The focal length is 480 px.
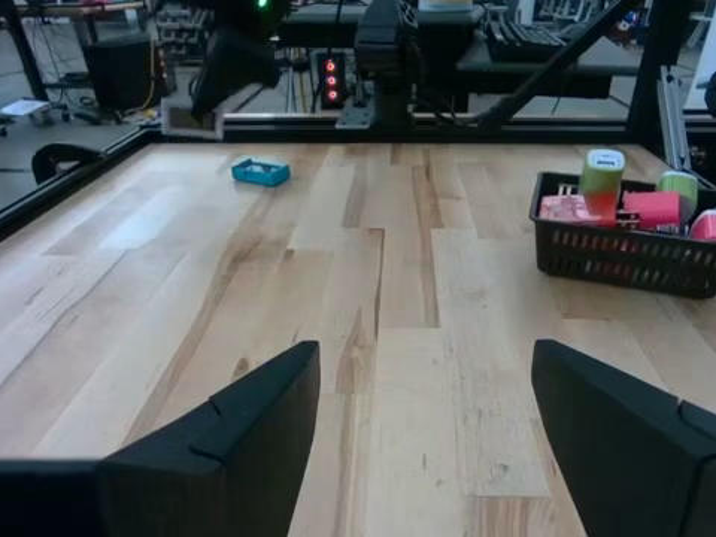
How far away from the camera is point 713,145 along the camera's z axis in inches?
26.65

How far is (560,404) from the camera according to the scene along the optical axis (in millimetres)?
91

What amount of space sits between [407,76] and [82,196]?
1.451ft

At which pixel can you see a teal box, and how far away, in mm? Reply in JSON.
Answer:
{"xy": [260, 172], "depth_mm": 589}

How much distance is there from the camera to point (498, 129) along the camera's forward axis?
0.720 metres

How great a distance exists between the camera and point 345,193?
1.841ft

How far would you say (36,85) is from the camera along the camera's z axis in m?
4.007

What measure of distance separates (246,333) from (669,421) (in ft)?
0.997

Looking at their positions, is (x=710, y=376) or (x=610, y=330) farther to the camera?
(x=610, y=330)

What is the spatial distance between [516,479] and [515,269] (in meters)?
0.212

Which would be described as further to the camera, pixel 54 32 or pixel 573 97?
pixel 54 32

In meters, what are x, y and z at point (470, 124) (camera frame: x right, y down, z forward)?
(0.170, -0.217, 0.720)

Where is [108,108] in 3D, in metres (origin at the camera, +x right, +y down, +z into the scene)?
(-1.899, -1.223, 3.787)

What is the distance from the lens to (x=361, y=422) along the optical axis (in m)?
0.262

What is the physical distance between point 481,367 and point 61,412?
0.245m

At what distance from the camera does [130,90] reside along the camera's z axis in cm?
380.2

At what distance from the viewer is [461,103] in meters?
0.984

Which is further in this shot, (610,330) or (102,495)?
(610,330)
